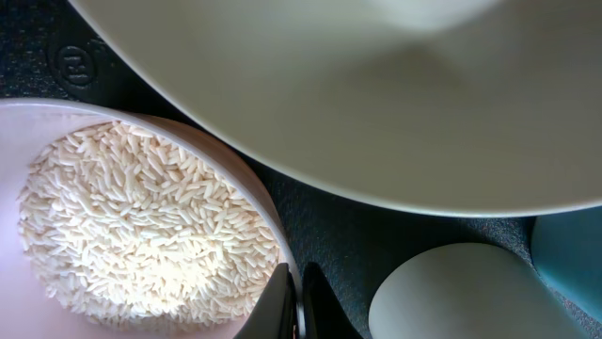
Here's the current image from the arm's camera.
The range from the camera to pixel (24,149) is 104 millimetres.
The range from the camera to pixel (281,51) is 93 millimetres.
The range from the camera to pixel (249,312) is 125 millimetres.
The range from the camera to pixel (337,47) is 100 millimetres.
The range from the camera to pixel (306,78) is 91 millimetres.
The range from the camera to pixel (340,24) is 100 millimetres.
